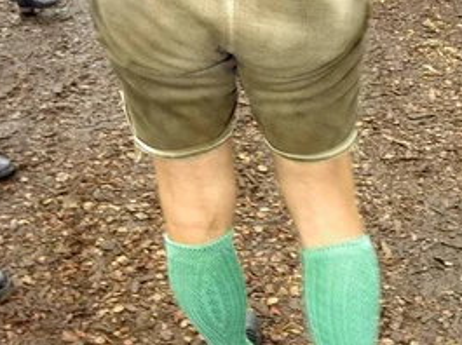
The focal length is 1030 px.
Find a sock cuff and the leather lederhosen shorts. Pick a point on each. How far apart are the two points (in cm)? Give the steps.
Sock cuff: at (339, 248), depth ~ 162.6 cm
Leather lederhosen shorts: at (236, 16), depth ~ 142.9 cm
Offset across the image ~ 36.0 cm
Depth offset = 162.6 - 142.9 = 19.7 cm
Distance = sqrt(offset across the image**2 + depth offset**2) = sqrt(36.0**2 + 19.7**2) = 41.0 cm
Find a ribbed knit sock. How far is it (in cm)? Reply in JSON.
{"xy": [344, 340], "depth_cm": 169.1}
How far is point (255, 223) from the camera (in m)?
2.692
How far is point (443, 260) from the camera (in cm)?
255.0
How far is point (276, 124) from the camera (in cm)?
153.2
